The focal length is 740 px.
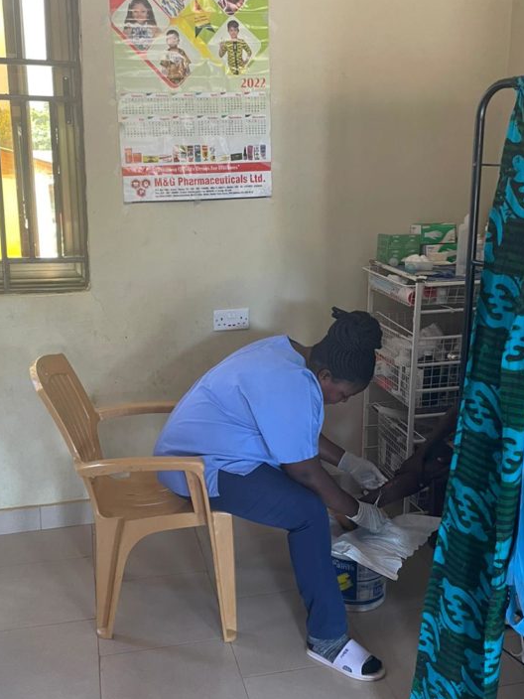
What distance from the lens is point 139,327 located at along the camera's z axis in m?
2.57

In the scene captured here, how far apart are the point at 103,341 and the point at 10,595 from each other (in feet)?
2.85

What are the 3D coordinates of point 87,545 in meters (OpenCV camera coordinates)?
(-0.61, 0.68, 2.56)

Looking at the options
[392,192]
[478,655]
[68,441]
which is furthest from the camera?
[392,192]

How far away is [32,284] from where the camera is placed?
246 centimetres

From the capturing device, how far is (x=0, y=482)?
2588 mm

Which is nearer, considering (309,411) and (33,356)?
(309,411)

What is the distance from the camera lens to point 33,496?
2635 mm

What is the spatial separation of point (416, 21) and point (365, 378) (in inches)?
53.1

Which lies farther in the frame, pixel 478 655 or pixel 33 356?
pixel 33 356

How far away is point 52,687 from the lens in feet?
6.14

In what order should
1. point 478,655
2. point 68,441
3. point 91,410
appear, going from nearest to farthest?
point 478,655 → point 68,441 → point 91,410

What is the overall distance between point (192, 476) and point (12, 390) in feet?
3.01

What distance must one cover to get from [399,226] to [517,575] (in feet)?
5.30

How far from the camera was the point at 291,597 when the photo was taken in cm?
227

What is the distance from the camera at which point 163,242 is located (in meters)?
2.51

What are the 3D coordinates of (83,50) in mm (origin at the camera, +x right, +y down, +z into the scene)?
(-562, -944, 2307)

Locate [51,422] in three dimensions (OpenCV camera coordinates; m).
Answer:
(-0.74, 0.26, 2.57)

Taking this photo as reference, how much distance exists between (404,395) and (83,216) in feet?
3.95

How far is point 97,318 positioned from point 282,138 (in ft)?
2.89

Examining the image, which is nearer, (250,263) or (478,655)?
(478,655)

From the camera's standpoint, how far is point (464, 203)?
2.70 meters

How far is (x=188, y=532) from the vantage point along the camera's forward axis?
2.67 metres
